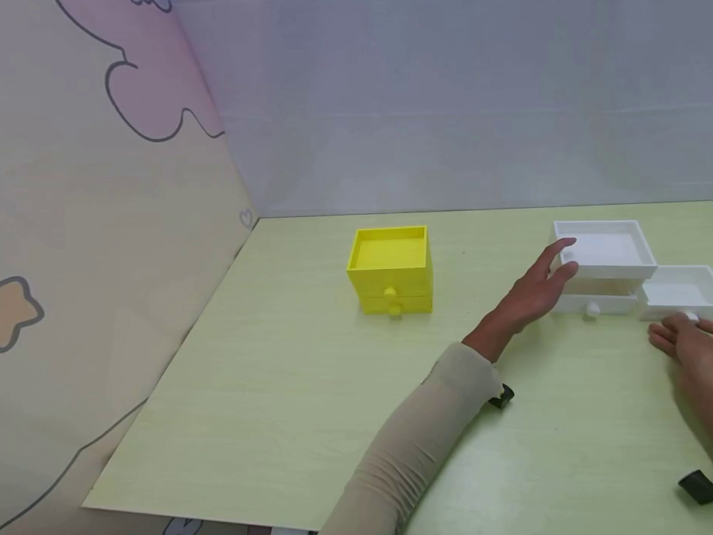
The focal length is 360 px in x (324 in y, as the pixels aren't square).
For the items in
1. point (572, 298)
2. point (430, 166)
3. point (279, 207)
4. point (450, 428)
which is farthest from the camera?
point (279, 207)

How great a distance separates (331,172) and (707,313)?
0.635m

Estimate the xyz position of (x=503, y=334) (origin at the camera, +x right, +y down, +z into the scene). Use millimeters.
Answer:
(173, 88, 410)

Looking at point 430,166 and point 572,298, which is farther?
point 430,166

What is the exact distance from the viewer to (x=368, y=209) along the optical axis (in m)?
0.725

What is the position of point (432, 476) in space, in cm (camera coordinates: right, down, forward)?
(8.0, 24.4, 37.7)

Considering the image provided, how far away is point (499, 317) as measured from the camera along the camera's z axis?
0.413 m

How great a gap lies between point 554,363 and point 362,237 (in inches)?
13.27

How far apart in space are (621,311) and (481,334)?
23.4 centimetres

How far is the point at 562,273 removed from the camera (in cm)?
42.1

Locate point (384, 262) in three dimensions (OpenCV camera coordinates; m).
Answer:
(0.040, -0.008, 0.510)

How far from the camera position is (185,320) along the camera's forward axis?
64.4 centimetres

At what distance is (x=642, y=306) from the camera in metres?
0.457

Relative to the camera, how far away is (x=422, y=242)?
525 mm

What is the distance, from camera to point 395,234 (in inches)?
21.61

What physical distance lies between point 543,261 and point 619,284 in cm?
12.4

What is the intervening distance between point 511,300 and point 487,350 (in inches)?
2.88

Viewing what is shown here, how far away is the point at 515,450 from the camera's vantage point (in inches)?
15.81

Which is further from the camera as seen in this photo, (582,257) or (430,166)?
(430,166)

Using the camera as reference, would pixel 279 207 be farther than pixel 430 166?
Yes

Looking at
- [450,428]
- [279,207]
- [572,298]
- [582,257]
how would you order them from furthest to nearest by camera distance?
[279,207] > [572,298] > [582,257] > [450,428]

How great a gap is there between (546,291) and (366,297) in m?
0.258

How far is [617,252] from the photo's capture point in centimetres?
43.2
